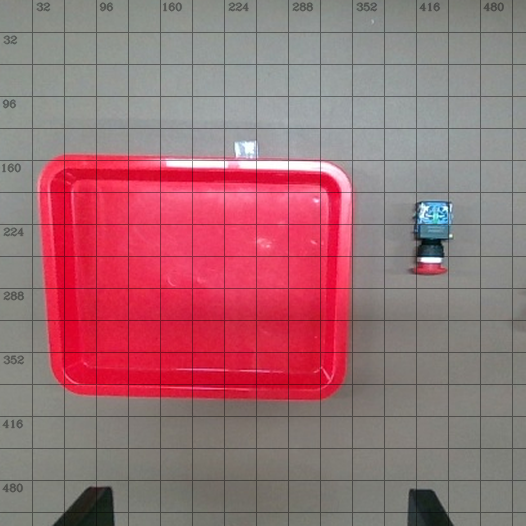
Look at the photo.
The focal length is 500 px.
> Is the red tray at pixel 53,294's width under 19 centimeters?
no
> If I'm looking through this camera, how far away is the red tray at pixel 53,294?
Close to 54.3 centimeters.
